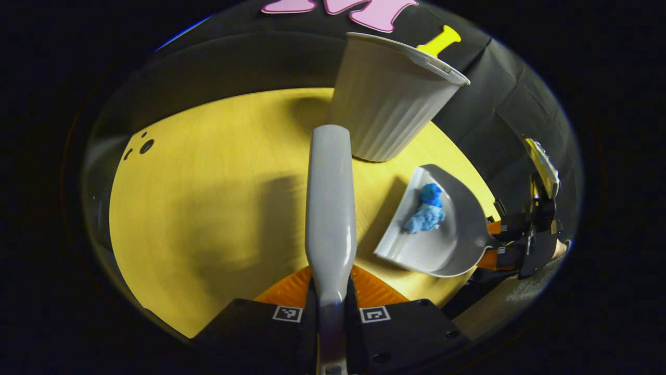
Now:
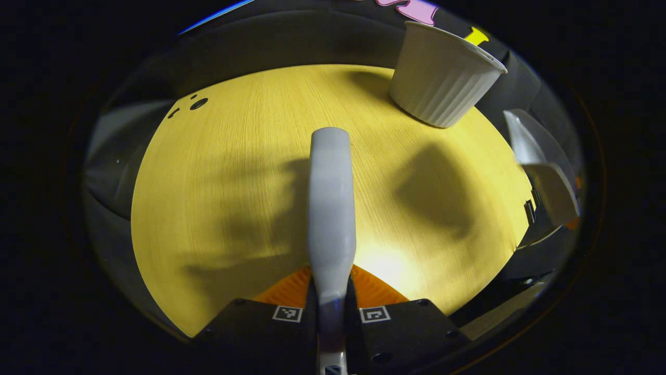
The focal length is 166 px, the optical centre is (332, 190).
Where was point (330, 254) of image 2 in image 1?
moved
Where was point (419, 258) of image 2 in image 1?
hidden
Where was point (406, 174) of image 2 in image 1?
hidden
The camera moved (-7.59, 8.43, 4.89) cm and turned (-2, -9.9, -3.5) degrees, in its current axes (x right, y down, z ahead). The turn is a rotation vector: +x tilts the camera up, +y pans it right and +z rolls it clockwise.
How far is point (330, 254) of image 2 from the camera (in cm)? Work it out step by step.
In image 1: it moved, so can't triangulate
Depth by eye ≈ 9.6 cm
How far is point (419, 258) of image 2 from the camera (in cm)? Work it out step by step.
In image 1: hidden, so can't triangulate
Depth by eye ≈ 17.0 cm
